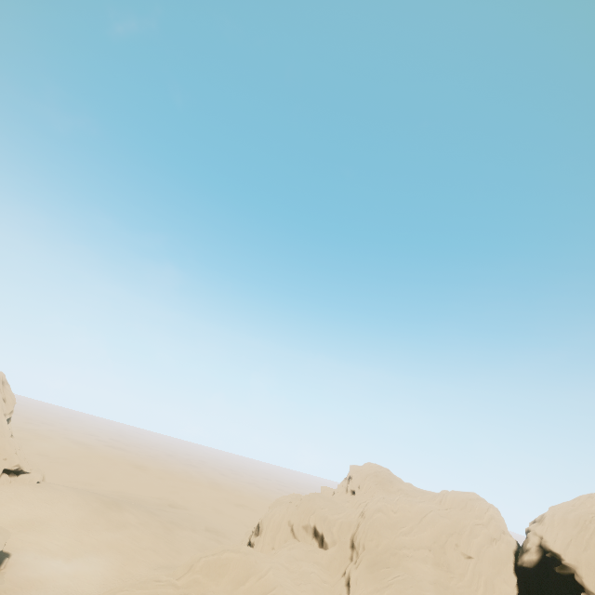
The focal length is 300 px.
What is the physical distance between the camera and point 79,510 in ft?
183

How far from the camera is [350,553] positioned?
41.5 metres

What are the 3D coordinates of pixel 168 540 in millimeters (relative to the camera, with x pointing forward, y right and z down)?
(62844, -27200, 51355)

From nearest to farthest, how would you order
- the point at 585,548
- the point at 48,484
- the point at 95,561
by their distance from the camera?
the point at 585,548
the point at 95,561
the point at 48,484

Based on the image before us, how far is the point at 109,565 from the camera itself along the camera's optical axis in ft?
156

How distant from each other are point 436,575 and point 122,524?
187 feet

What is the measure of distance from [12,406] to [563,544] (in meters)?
100

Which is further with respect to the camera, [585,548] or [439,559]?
[439,559]

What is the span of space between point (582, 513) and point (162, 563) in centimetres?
6645

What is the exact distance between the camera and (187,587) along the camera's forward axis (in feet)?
101

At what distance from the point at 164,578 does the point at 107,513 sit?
1574 inches

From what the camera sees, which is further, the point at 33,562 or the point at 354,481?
the point at 354,481

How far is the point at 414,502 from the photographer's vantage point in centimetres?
4653

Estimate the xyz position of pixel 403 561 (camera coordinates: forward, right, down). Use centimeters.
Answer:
(3809, 1351, 3375)

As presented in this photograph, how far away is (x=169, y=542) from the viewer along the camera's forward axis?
62.4 metres

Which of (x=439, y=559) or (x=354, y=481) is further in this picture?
(x=354, y=481)

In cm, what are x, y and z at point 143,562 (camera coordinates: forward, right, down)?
(5203, -2691, 4642)

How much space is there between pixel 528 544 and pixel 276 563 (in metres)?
32.5

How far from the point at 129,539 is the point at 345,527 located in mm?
41373

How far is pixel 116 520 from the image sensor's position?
59.1 metres

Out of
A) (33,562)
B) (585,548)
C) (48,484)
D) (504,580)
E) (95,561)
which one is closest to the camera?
(585,548)

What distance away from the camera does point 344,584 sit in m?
37.4

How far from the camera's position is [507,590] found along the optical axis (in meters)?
37.1
